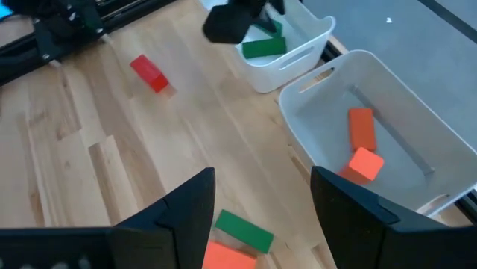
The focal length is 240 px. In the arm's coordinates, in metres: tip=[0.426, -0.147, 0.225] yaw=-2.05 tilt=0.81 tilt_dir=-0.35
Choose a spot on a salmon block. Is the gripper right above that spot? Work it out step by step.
Salmon block: at (360, 114)
Where the gripper would land: (273, 224)
Offset right in the picture ~ 0.131 m
Offset up in the picture ~ 0.142 m
Picture right, in the arm's axes = (cos(yaw), sin(yaw)) = (cos(-2.05), sin(-2.05)) = (-0.461, -0.887)
Picture up, in the arm's axes = (-sin(yaw), cos(yaw)) = (0.887, -0.461)
Move = offset right * picture right + offset up * picture up = 0.131 * (-0.461, -0.887) + 0.142 * (0.887, -0.461) = (0.066, -0.182) m
Goal = tip + move = (0.426, -0.147) + (0.066, -0.182) = (0.492, -0.329) m
Length of the move = sqrt(0.066**2 + (-0.182)**2) = 0.194 m
Lined up (within 0.02 m)? 0.194 >= 0.02, so no
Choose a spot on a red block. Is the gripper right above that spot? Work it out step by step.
Red block: at (147, 71)
Where the gripper would land: (273, 224)
Offset right in the picture ~ -0.193 m
Offset up in the picture ~ 0.237 m
Picture right, in the arm's axes = (cos(yaw), sin(yaw)) = (cos(-2.05), sin(-2.05)) = (-0.461, -0.887)
Picture up, in the arm's axes = (-sin(yaw), cos(yaw)) = (0.887, -0.461)
Move = offset right * picture right + offset up * picture up = -0.193 * (-0.461, -0.887) + 0.237 * (0.887, -0.461) = (0.299, 0.062) m
Goal = tip + move = (0.426, -0.147) + (0.299, 0.062) = (0.725, -0.085) m
Length of the move = sqrt(0.299**2 + 0.062**2) = 0.305 m
Lined up (within 0.02 m)? 0.305 >= 0.02, so no
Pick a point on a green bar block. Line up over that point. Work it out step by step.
Green bar block: at (273, 34)
Where the gripper would land: (273, 224)
Offset right in the picture ~ 0.018 m
Offset up in the picture ~ 0.314 m
Picture right, in the arm's axes = (cos(yaw), sin(yaw)) = (cos(-2.05), sin(-2.05)) = (-0.461, -0.887)
Picture up, in the arm's axes = (-sin(yaw), cos(yaw)) = (0.887, -0.461)
Move = offset right * picture right + offset up * picture up = 0.018 * (-0.461, -0.887) + 0.314 * (0.887, -0.461) = (0.270, -0.161) m
Goal = tip + move = (0.426, -0.147) + (0.270, -0.161) = (0.696, -0.308) m
Length of the move = sqrt(0.270**2 + (-0.161)**2) = 0.314 m
Lined up before moving (within 0.02 m)? 0.314 >= 0.02, so no
